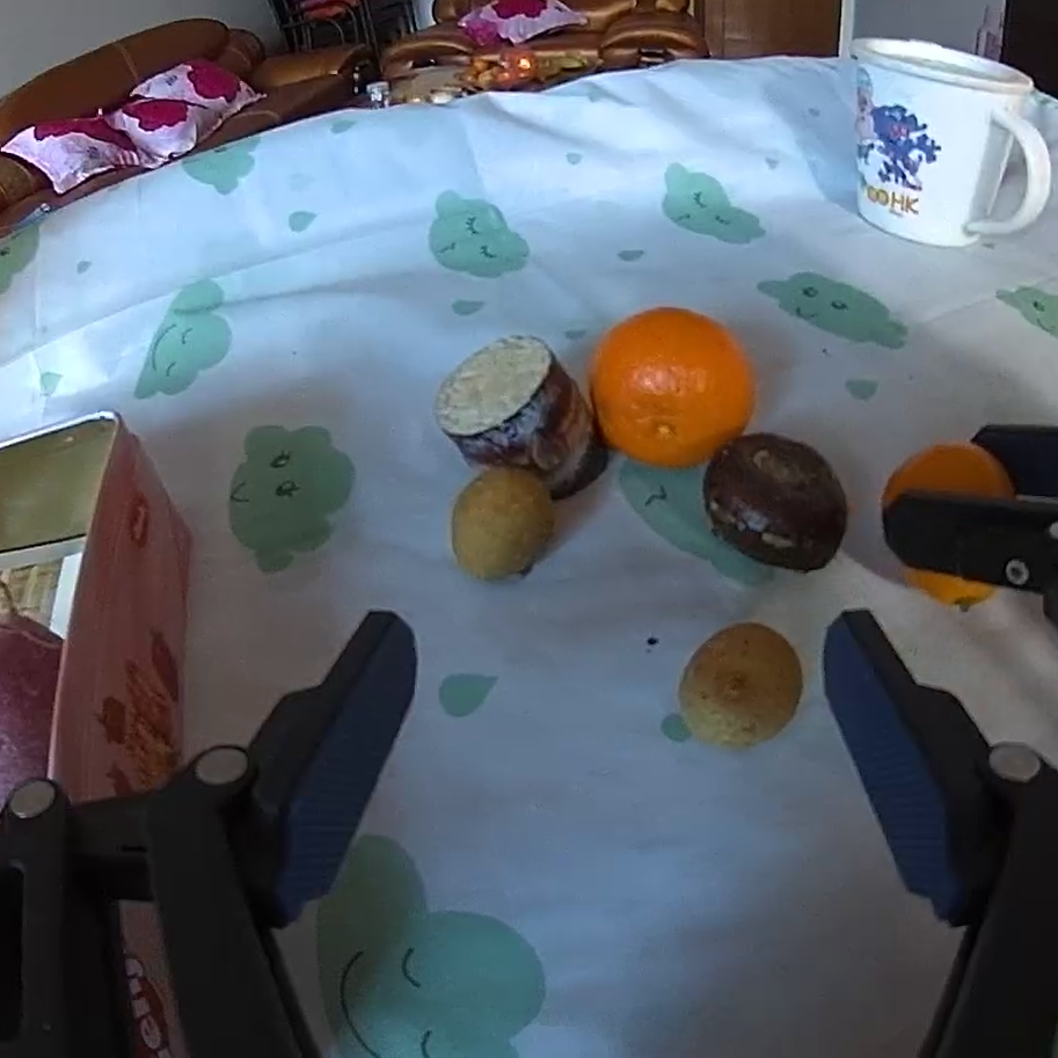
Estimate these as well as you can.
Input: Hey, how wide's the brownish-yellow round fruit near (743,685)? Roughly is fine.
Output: About 3 cm, judging by the image.
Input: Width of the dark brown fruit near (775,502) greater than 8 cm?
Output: no
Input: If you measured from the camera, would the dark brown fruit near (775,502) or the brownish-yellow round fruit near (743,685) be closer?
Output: Closer: the brownish-yellow round fruit
